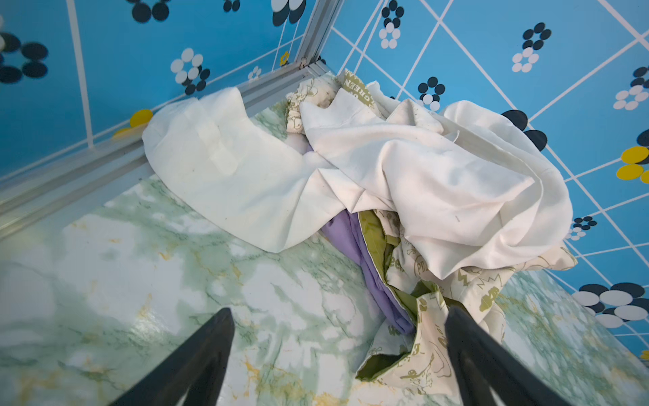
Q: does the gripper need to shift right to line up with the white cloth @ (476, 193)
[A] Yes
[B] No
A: A
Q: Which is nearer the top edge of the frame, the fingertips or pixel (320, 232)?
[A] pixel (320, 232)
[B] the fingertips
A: A
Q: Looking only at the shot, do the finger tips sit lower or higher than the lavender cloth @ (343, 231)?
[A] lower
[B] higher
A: A
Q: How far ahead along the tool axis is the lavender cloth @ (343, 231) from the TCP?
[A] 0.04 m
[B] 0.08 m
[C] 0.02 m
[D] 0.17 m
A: D
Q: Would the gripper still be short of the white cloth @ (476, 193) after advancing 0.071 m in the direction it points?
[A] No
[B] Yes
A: B
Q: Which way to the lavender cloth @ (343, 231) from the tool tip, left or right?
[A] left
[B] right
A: B
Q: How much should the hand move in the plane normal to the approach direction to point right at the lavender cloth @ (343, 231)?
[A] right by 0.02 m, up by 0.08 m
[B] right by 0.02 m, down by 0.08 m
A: B
